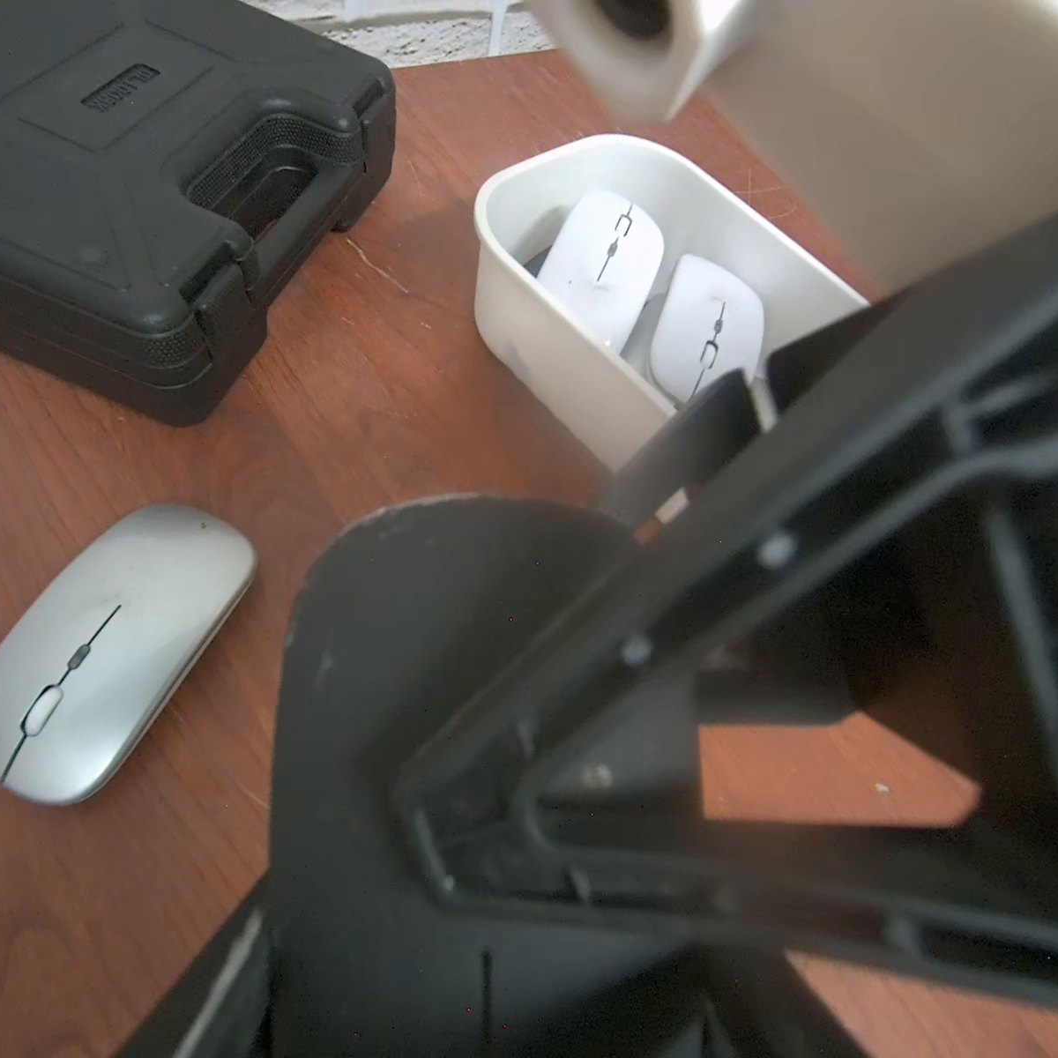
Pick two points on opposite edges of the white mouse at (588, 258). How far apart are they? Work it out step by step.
Real size: about 5.4 cm
Edges: (555, 242), (649, 289)
Apparent size = sqrt((649 - 555)^2 + (289 - 242)^2) = 105 px
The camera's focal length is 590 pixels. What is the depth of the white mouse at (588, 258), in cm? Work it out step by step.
Depth = focal length * real size / apparent size = 590 * 5.4 / 105 = 30.3 cm
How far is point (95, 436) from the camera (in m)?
0.265
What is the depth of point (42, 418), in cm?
26.4
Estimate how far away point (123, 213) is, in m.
0.238
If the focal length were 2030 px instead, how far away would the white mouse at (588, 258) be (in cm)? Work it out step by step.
Depth = focal length * real size / apparent size = 2030 * 5.4 / 105 = 104.4 cm
